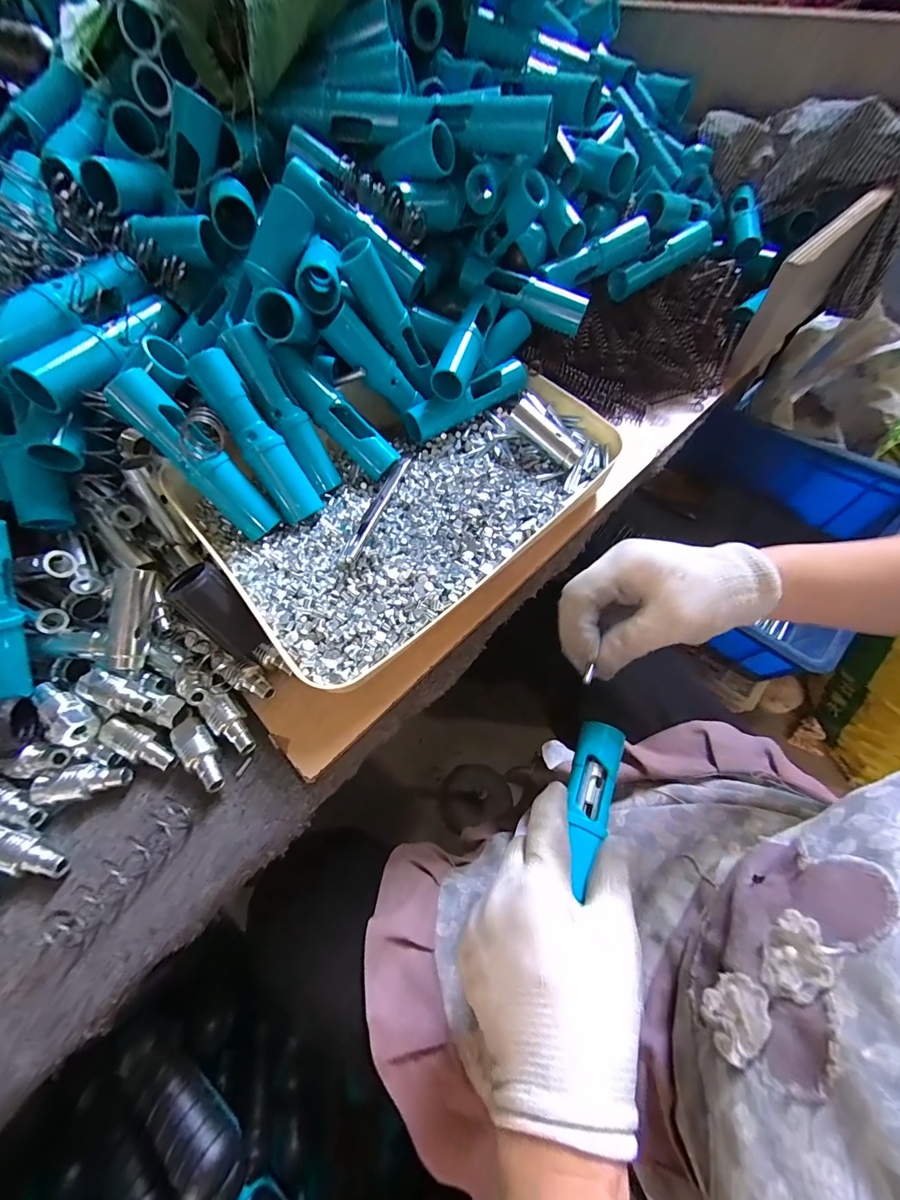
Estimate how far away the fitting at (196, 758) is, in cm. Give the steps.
Edges: (178, 722), (221, 788)
Actual size ≈ 5.2 cm
Size in the image = √((221 - 178)² + (788 - 722)²) = 79 px
Focal length ≈ 410 px
Distance from the camera = focal length × actual size / size in the image = 410 × 5.2 / 79 = 27.0 cm
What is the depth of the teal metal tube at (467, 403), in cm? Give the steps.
Edges: (406, 430), (525, 371)
Actual size ≈ 11.9 cm
Size in the image = √((525 - 406)² + (430 - 371)²) = 133 px
Distance from the camera = focal length × actual size / size in the image = 410 × 11.9 / 133 = 36.7 cm
